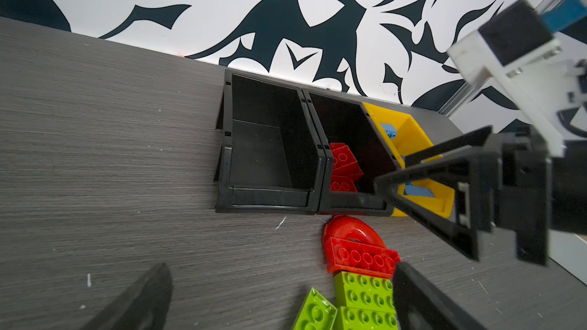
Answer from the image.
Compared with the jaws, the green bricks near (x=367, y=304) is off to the right.
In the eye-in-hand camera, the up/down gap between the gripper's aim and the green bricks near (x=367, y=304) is 16 centimetres down.
